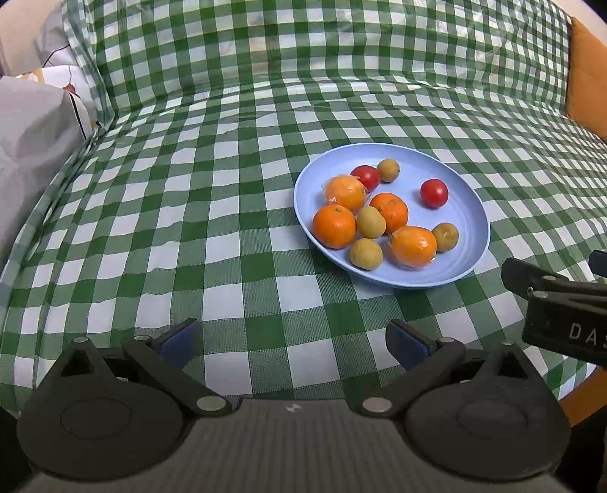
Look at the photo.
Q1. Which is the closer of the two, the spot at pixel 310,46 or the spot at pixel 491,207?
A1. The spot at pixel 491,207

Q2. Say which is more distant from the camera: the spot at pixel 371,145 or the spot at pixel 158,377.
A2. The spot at pixel 371,145

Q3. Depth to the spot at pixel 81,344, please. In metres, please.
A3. Approx. 0.071 metres

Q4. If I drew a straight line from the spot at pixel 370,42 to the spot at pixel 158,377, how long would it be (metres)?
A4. Approx. 0.684 metres

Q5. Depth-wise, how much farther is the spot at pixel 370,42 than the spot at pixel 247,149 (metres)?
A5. Approx. 0.115 metres

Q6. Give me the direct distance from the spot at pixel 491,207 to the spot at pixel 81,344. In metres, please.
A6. Approx. 0.393 metres

